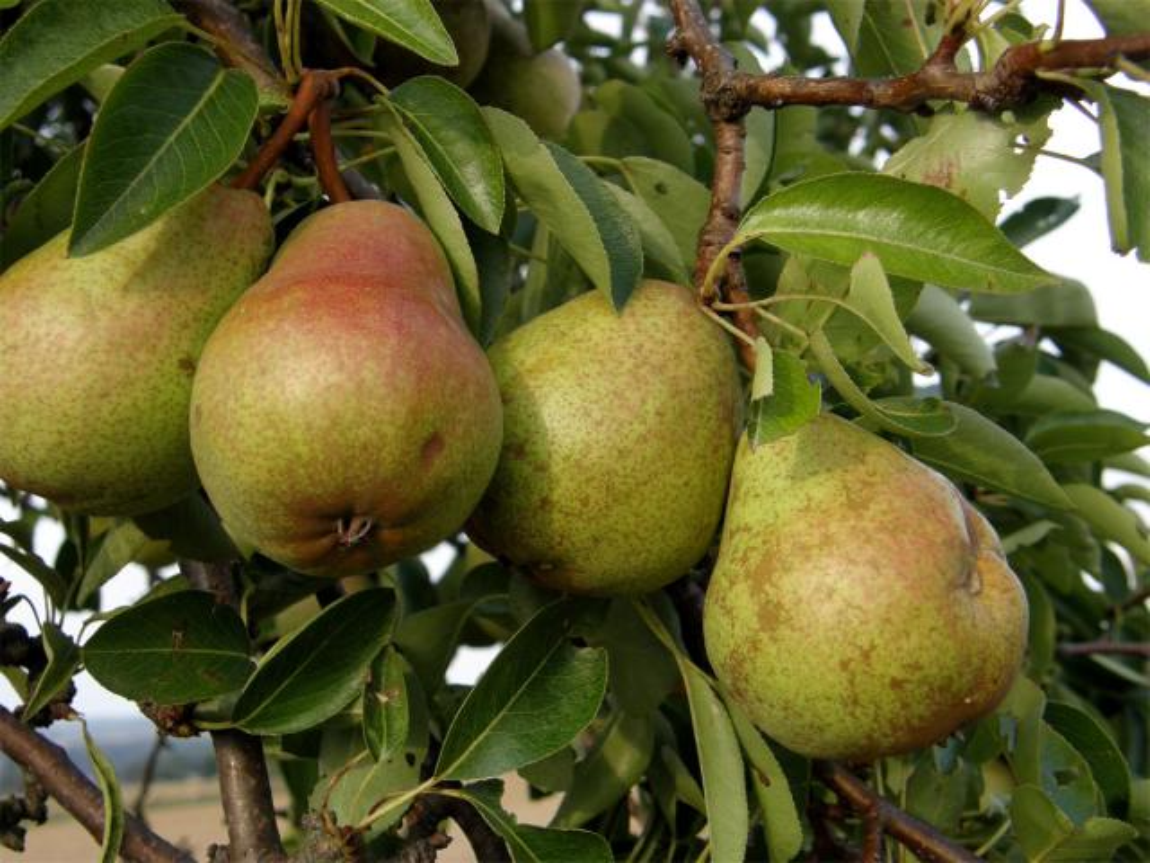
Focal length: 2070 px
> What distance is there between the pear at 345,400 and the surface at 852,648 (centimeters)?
13.5cm
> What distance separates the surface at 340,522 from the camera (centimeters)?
47.2cm
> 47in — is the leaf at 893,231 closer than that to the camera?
yes
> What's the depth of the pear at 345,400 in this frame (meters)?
0.456m
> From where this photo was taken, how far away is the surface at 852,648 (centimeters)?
49.2cm
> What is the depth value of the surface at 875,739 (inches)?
19.8in
